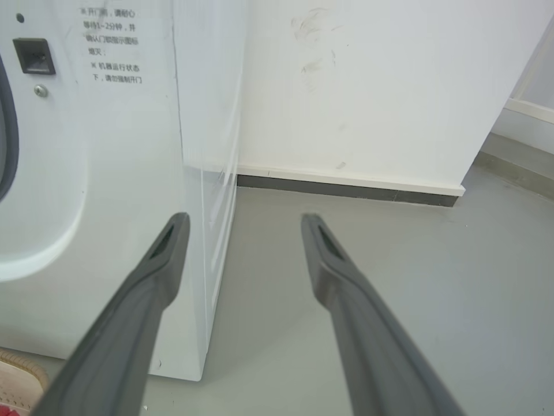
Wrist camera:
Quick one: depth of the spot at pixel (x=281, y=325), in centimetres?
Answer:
57.1 cm
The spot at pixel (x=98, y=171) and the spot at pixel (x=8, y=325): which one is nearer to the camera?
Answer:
the spot at pixel (x=98, y=171)
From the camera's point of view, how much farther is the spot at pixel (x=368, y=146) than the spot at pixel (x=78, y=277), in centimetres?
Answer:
57.3 cm
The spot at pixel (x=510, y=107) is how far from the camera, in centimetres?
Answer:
126.1 cm
